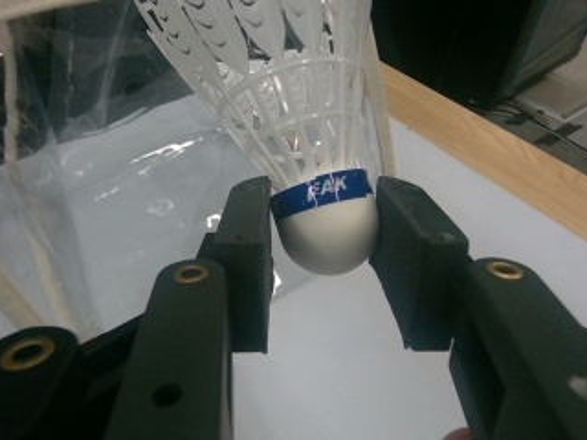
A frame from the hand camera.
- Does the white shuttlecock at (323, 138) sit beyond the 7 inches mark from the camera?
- no
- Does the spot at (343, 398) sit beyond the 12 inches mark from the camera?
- no
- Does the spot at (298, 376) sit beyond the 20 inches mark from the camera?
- no
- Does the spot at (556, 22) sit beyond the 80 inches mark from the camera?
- no
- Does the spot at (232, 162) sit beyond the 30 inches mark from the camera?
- no
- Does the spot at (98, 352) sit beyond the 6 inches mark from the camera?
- no
